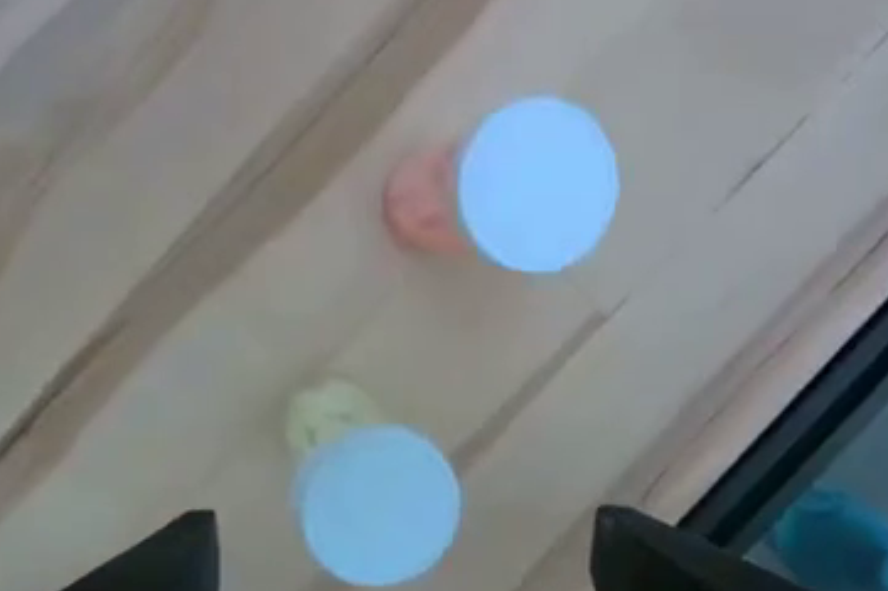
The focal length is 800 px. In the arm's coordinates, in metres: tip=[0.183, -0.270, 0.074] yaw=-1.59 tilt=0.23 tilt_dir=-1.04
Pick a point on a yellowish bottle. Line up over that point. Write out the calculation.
Yellowish bottle: pixel (372, 483)
Going straight down, the gripper lands at: (346, 462)
Offset right in the picture ≈ 0.005 m
Offset up in the picture ≈ -0.005 m
Picture right, in the arm's axes = (cos(yaw), sin(yaw)) = (cos(-1.59), sin(-1.59)) = (-0.019, -1.000)
Picture up, in the arm's axes = (-sin(yaw), cos(yaw)) = (1.000, -0.019)
Move = offset right × picture right + offset up × picture up = 0.005 × (-0.019, -1.000) + (-0.005) × (1.000, -0.019) = (-0.005, -0.005) m
Target = tip + move = (0.183, -0.270) + (-0.005, -0.005) = (0.178, -0.275) m
Length of the move = √((-0.005)² + (-0.005)²) = 0.007 m
Lined up before the move (within 0.02 m)? 0.007 < 0.02, so yes
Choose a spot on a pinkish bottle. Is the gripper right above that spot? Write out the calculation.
Pinkish bottle: pixel (510, 183)
Going straight down, the gripper lands at: (346, 462)
Offset right in the picture ≈ 0.023 m
Offset up in the picture ≈ 0.049 m
Picture right, in the arm's axes = (cos(yaw), sin(yaw)) = (cos(-1.59), sin(-1.59)) = (-0.019, -1.000)
Picture up, in the arm's axes = (-sin(yaw), cos(yaw)) = (1.000, -0.019)
Move = offset right × picture right + offset up × picture up = 0.023 × (-0.019, -1.000) + 0.049 × (1.000, -0.019) = (0.049, -0.024) m
Target = tip + move = (0.183, -0.270) + (0.049, -0.024) = (0.232, -0.294) m
Length of the move = √(0.049² + (-0.024)²) = 0.055 m
Lined up (within 0.02 m)? 0.055 ≥ 0.02, so no
